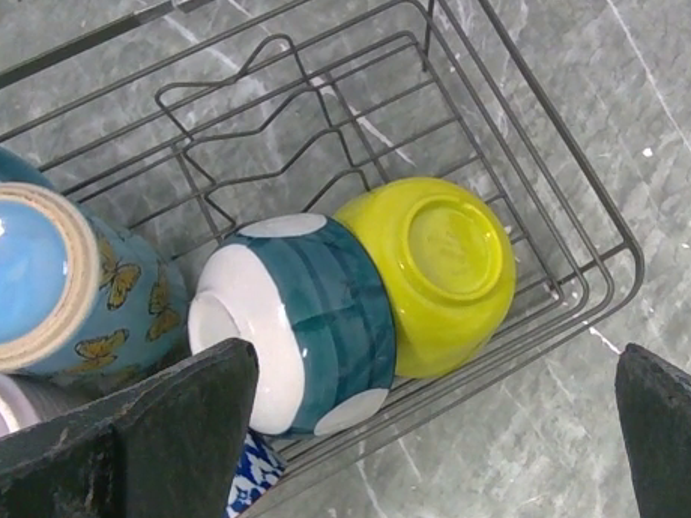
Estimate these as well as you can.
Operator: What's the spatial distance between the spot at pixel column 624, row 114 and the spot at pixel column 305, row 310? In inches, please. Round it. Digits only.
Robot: 11
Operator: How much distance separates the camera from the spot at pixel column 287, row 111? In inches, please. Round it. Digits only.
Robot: 18
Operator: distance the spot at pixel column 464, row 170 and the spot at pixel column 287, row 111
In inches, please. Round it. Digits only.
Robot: 5
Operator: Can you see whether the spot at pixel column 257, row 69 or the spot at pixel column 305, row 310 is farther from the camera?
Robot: spot at pixel column 257, row 69
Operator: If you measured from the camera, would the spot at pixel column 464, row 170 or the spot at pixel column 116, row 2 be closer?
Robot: spot at pixel column 464, row 170
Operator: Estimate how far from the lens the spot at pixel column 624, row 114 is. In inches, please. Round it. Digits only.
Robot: 17
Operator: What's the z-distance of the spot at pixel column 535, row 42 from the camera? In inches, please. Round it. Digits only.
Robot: 17
